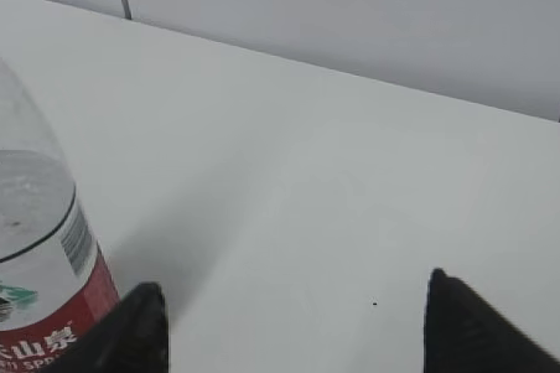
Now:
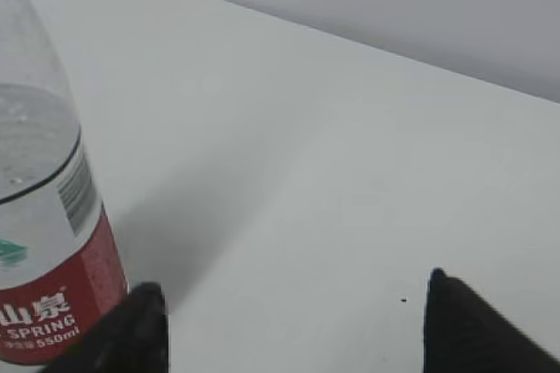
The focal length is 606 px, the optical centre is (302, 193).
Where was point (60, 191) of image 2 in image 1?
[62, 241]
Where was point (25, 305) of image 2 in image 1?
[38, 340]
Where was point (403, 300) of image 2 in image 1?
[374, 304]
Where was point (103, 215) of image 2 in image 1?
[99, 256]
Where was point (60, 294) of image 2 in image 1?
[67, 327]
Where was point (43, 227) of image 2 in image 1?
[50, 272]
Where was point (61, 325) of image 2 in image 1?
hidden
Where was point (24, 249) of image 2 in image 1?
[35, 293]
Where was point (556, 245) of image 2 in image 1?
[511, 243]
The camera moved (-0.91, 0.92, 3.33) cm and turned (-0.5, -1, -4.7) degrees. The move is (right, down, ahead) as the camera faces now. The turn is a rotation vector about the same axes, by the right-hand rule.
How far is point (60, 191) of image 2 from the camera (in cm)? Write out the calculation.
In image 1: (62, 241)
Lens distortion: small
Without the rotation = (62, 241) rotated by (0.5, 1, 4.7) degrees = (71, 216)
Shift in y = 216 - 191 = 25 px
Pixels from centre = 216 - 193 = 23 px
Depth = (focal length * move down - pixels from centre * move ahead) / shift = (606 * 0.92 - 23 * 3.33) / 25 = (557.52 - 76.59) / 25 = 480.93 / 25 = 19.2 cm
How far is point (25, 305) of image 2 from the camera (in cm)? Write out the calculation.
In image 1: (38, 340)
Lens distortion: small
Without the rotation = (38, 340) rotated by (0.5, 1, 4.7) degrees = (40, 312)
Shift in x = 40 - 25 = 15 px
Pixels from centre = 40 - 302 = -262 px
Depth = (focal length * move right - pixels from centre * move ahead) / shift = (606 * (-0.91) - (-262) * 3.33) / 15 = (-551.46 - (-872.46)) / 15 = 321 / 15 = 21.4 cm
